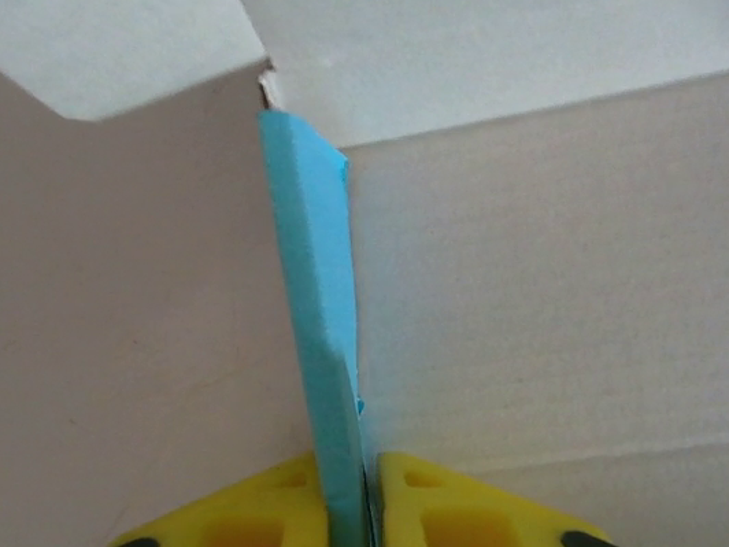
Let me know whether the paper box @ 317,324 is farther from the camera than 5.3 centimeters.
Yes
What distance separates pixel 237,48 from the camera? Reply in plain English.
Pixel 237,48 sits about 10.7 centimeters away.
How far does the camera sit from pixel 29,191? Reply in plain English.
I'd estimate 11.1 centimeters.
Pixel 388,143 closer than 5 centimeters to the lens?
No
How far back from the lens is pixel 163,431? Reply in plain English.
Close to 10.3 centimeters.
what depth is pixel 446,328 at
Reply in plain English.
Maybe 9.8 centimeters.
